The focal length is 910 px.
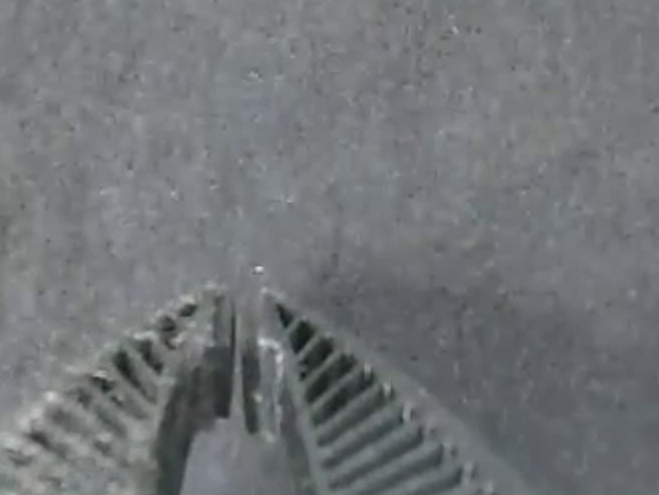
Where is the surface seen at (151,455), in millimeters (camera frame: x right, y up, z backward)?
(-18, -21, -96)

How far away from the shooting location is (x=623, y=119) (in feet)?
0.446

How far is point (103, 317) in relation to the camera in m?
0.140

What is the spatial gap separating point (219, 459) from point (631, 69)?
8.4 cm

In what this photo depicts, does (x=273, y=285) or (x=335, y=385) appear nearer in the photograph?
(x=335, y=385)

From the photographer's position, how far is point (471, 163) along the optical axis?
5.40 inches

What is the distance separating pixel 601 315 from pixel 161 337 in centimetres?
6.5

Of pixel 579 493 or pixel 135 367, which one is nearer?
pixel 135 367

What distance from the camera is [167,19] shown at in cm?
14.0

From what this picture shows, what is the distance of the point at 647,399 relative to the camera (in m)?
0.133

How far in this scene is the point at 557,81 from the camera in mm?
137

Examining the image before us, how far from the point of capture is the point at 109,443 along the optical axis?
96mm

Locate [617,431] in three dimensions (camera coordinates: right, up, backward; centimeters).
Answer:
(4.1, -2.6, -13.3)

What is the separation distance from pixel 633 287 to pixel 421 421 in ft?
0.170

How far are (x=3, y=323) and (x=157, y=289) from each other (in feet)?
0.081

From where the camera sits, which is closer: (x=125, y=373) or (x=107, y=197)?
(x=125, y=373)

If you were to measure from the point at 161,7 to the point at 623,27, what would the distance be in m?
0.071

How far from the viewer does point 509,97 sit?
137mm

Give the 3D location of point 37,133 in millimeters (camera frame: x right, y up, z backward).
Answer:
(-46, 18, -141)

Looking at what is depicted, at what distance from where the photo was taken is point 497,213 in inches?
5.39

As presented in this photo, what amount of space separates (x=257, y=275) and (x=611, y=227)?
53 millimetres
